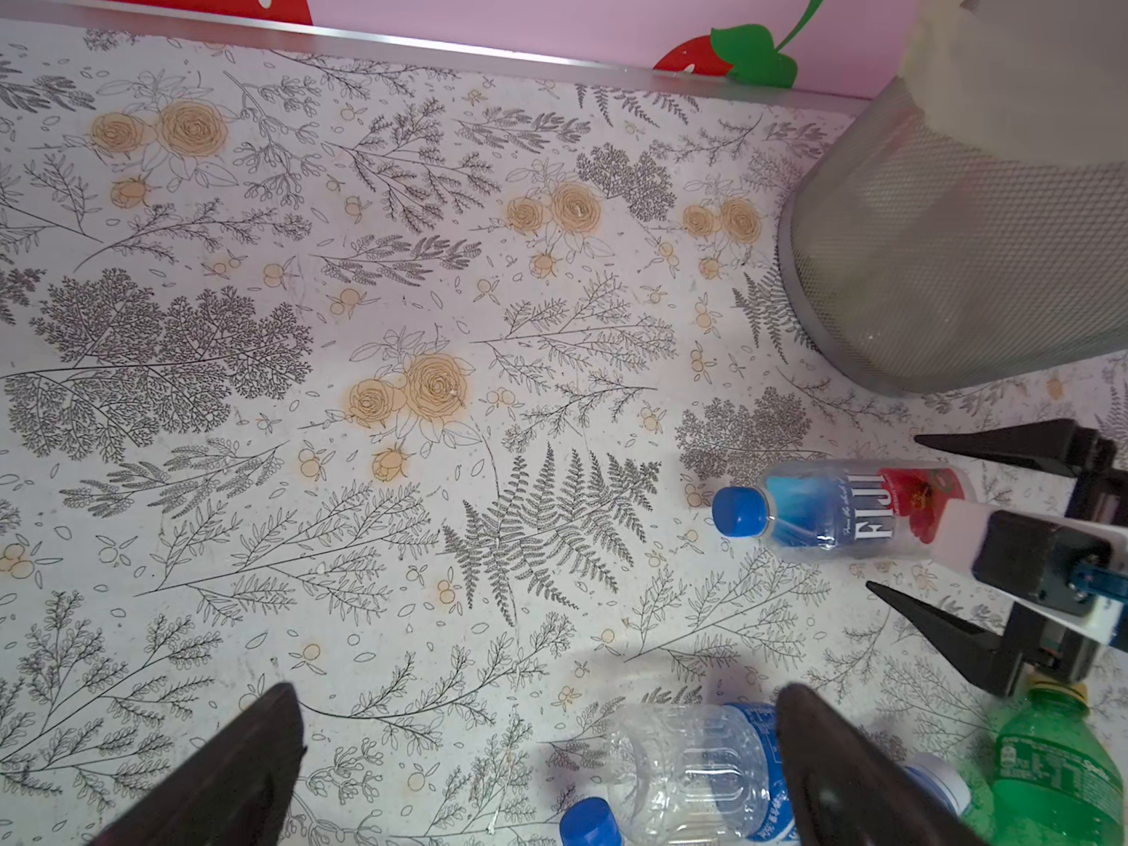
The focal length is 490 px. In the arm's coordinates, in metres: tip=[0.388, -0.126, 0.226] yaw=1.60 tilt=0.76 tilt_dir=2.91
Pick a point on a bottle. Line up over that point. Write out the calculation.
Bottle: at (1055, 786)
Spot straight below the gripper: (463, 611)
Offset right in the picture ~ 0.388 m
Offset up in the picture ~ -0.109 m
Picture right, in the arm's axes = (cos(yaw), sin(yaw)) = (cos(1.60), sin(1.60)) = (-0.029, 1.000)
Picture up, in the arm's axes = (-sin(yaw), cos(yaw)) = (-1.000, -0.029)
Move = offset right * picture right + offset up * picture up = 0.388 * (-0.029, 1.000) + (-0.109) * (-1.000, -0.029) = (0.098, 0.391) m
New position = tip + move = (0.388, -0.126) + (0.098, 0.391) = (0.486, 0.265) m
Distance to move = sqrt(0.098**2 + 0.391**2) = 0.403 m
Already lined up (within 0.02 m)? 0.403 >= 0.02, so no
